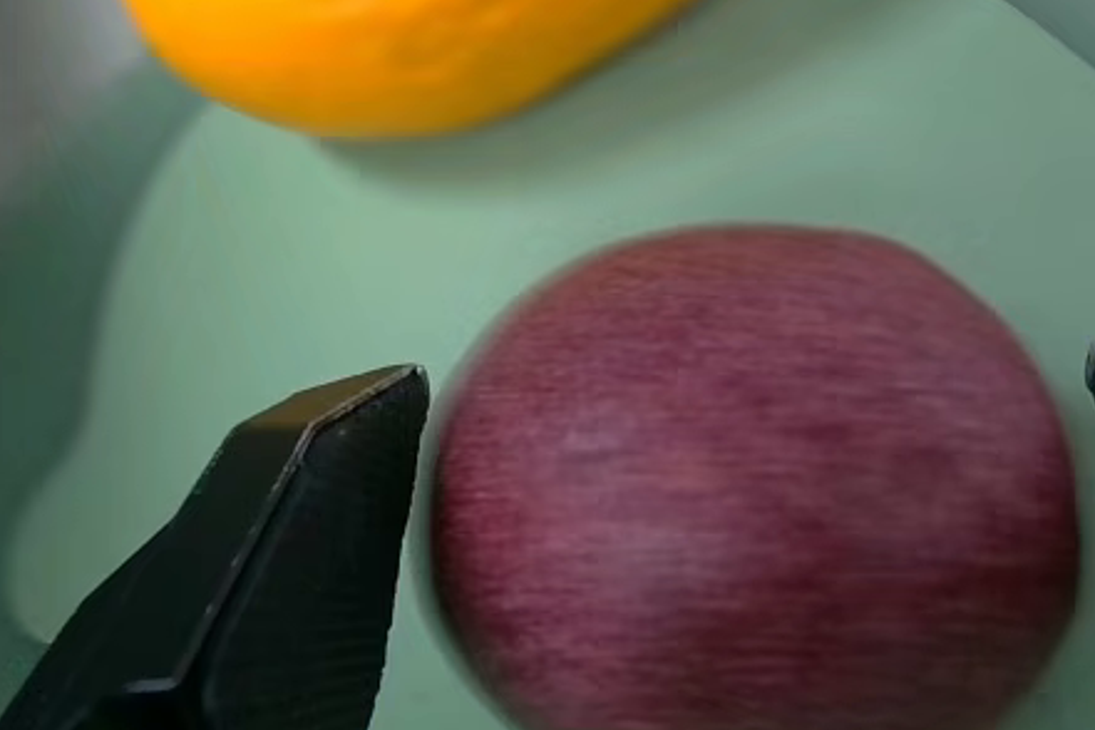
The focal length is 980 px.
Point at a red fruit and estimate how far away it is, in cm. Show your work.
Pixel: (758, 547)
Edges: (435, 518), (1076, 518)
Apparent size = 1076 − 435 = 641 px
Physical size ≈ 5.4 cm
Distance = focal length × physical size / apparent size = 980 × 5.4 / 641 = 8.3 cm
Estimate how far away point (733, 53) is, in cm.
15.7
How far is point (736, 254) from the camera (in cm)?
8.7
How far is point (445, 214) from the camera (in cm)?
15.2
